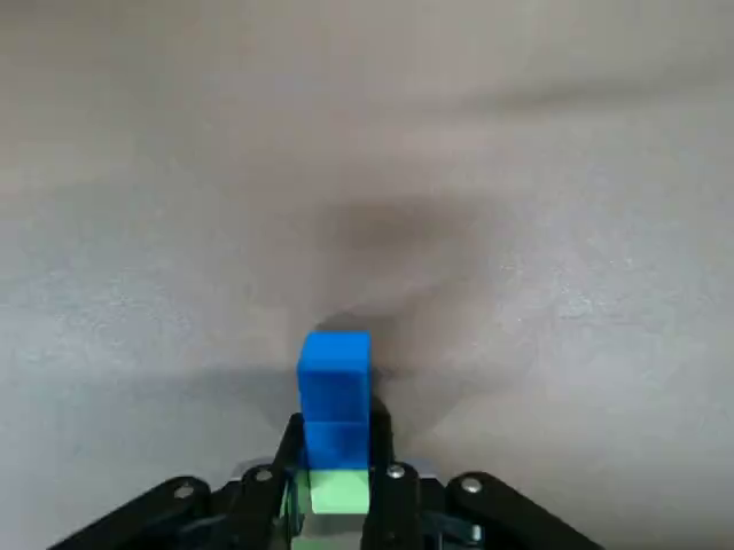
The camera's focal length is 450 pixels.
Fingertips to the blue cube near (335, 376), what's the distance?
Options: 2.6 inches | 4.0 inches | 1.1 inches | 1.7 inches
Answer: 1.7 inches
